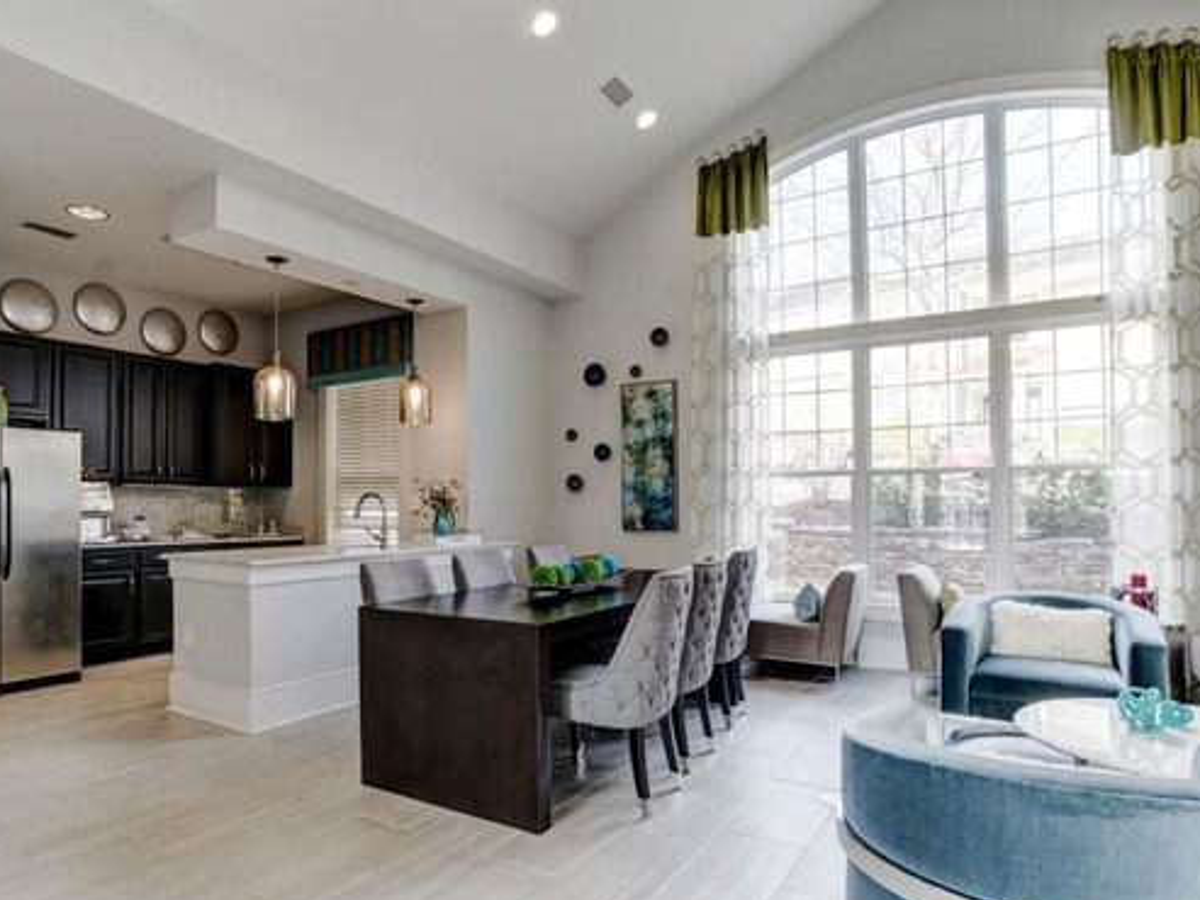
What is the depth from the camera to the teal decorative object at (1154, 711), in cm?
259.0
